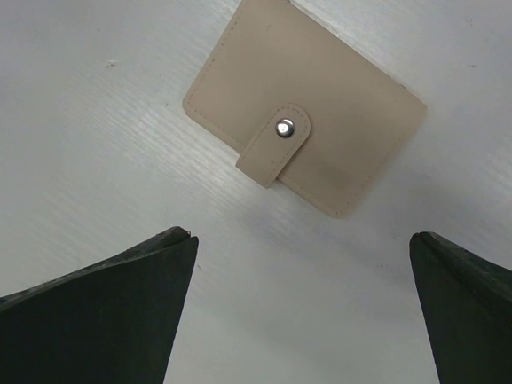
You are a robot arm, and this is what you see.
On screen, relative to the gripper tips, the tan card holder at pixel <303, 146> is higher.
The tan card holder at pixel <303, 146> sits 7.5 centimeters from the gripper's fingertips.
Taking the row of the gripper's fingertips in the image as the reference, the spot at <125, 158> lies above it.
